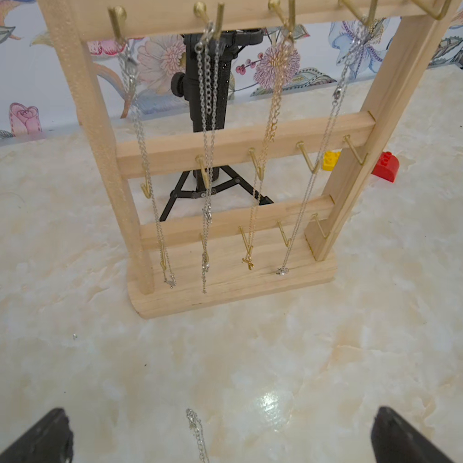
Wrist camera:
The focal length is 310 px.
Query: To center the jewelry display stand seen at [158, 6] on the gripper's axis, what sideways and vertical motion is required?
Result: 3.2cm left, then 12.0cm up.
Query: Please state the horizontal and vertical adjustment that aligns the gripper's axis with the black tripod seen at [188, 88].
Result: 3.3cm left, then 8.4cm up.
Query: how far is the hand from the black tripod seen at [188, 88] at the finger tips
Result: 28.9cm.
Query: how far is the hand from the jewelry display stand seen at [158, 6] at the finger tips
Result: 17.5cm.
